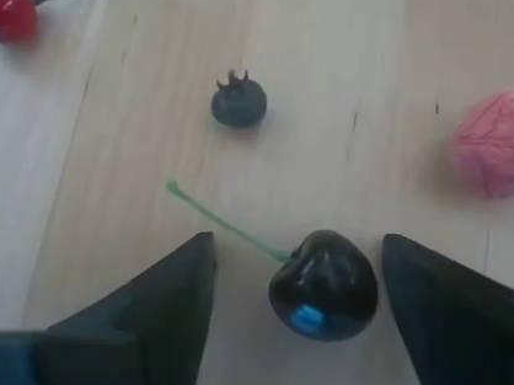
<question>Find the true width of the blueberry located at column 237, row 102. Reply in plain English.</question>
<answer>Side to side, the width of the blueberry located at column 237, row 102 is about 1.5 centimeters.</answer>
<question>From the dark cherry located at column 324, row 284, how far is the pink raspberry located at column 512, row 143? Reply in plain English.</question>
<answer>The actual distance between the dark cherry located at column 324, row 284 and the pink raspberry located at column 512, row 143 is close to 5.8 centimeters.</answer>
